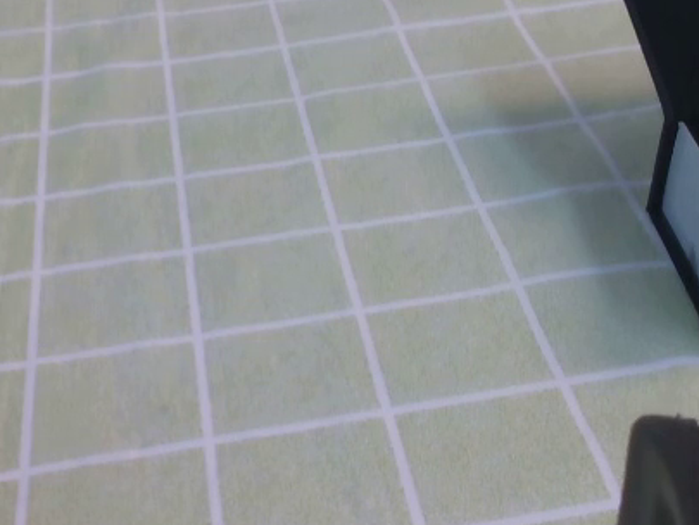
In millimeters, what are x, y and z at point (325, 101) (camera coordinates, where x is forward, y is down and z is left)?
(381, -59, 9)

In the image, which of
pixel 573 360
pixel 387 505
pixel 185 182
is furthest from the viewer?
pixel 185 182

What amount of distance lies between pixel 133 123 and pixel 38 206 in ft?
0.172

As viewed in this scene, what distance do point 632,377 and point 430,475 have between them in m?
0.064

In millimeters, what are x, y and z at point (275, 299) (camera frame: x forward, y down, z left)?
(306, 11, 22)

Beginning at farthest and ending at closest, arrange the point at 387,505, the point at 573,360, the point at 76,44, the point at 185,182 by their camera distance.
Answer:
the point at 76,44, the point at 185,182, the point at 573,360, the point at 387,505

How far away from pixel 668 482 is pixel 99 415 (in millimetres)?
205

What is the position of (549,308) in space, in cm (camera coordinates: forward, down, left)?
(30.2, 1.3, -5.7)

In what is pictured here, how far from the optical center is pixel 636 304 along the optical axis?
11.90 inches

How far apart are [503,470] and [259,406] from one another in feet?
0.215

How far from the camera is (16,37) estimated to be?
42.6 cm

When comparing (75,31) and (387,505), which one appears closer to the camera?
(387,505)

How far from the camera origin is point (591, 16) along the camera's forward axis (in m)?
0.417

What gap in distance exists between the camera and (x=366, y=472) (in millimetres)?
262

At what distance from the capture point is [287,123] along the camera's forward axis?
0.372 metres

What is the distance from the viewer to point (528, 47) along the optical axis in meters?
0.403

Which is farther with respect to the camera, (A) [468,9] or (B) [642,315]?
(A) [468,9]

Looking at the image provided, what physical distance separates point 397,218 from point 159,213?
7.7cm

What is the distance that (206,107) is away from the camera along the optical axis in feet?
1.253

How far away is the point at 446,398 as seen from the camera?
278 mm

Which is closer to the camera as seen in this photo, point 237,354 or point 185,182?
point 237,354

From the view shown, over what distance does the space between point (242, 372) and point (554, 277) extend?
3.82 inches

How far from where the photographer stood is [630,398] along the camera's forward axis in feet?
0.912
